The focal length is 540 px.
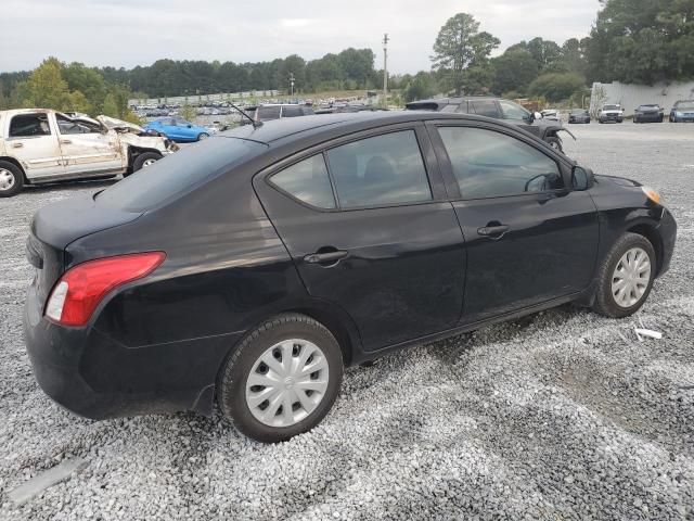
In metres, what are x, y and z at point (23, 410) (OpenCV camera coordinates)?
(-1.79, 0.83, 2.98)

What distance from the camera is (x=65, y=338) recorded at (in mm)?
2215

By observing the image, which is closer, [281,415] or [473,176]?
[281,415]

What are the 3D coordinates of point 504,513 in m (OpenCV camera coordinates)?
(0.64, 1.03, 2.18)

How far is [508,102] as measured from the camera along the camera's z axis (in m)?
14.3

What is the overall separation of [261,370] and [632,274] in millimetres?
2862

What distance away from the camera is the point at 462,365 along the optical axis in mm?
3393

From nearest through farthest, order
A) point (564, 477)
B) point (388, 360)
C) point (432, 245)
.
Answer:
point (564, 477)
point (432, 245)
point (388, 360)

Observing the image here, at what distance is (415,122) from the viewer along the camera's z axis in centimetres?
306

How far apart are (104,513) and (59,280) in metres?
0.98

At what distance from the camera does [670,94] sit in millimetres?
53438

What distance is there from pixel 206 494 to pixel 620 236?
3135mm

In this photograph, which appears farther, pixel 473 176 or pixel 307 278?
pixel 473 176

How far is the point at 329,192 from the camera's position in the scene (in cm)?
270

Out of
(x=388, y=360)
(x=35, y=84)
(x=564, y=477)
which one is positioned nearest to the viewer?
(x=564, y=477)

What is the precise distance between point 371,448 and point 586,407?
121cm

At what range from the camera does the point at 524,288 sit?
3348mm

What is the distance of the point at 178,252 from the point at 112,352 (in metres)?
0.49

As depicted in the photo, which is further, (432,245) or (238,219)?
(432,245)

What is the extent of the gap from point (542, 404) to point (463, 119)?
66.3 inches

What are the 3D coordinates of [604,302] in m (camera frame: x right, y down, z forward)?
(1.83, 0.30, 3.83)

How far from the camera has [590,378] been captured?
3.21m

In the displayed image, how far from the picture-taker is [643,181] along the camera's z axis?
405 inches
